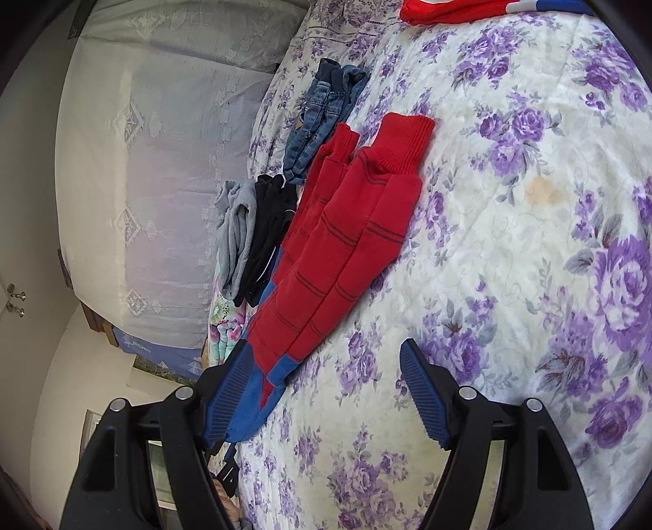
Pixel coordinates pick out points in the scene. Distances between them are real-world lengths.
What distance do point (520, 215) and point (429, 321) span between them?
0.223 ft

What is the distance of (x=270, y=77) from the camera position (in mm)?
561

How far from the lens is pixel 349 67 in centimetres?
29.7

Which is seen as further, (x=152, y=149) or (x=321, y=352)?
(x=152, y=149)

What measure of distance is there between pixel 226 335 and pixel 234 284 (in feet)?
0.83

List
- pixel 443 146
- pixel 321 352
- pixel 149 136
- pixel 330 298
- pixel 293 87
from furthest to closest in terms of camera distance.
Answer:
pixel 149 136 → pixel 293 87 → pixel 321 352 → pixel 330 298 → pixel 443 146

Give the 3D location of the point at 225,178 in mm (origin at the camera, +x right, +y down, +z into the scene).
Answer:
(-360, -349, 786)

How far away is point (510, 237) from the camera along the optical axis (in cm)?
8.1

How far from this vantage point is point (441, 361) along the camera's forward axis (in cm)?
10.4

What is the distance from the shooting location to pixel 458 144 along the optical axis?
4.56 inches

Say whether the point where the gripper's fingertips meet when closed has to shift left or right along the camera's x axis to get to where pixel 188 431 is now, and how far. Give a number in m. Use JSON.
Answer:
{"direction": "left", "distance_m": 0.040}

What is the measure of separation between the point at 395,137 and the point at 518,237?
0.11m

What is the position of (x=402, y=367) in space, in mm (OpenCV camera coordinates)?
(35, 42, 108)

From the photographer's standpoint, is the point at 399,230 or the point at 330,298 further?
the point at 330,298

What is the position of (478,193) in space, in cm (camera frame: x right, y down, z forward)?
(7.3, -4.1, 10.0)

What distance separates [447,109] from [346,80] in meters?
0.27

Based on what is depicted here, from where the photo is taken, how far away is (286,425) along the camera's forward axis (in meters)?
0.26

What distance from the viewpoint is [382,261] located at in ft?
0.51

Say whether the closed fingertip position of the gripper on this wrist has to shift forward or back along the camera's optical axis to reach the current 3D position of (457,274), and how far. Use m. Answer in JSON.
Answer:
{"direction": "back", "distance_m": 0.022}

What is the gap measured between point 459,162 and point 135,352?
222.5 centimetres

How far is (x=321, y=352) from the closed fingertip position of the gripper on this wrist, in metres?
0.10

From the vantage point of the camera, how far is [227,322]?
682mm

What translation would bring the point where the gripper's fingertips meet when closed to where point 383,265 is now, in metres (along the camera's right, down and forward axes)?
(0.035, -0.044, 0.030)

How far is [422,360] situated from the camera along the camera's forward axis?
9.3 cm

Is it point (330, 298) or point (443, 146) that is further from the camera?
point (330, 298)

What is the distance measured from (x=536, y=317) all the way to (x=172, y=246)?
1.14m

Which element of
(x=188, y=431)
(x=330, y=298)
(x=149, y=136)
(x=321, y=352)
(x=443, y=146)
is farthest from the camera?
(x=149, y=136)
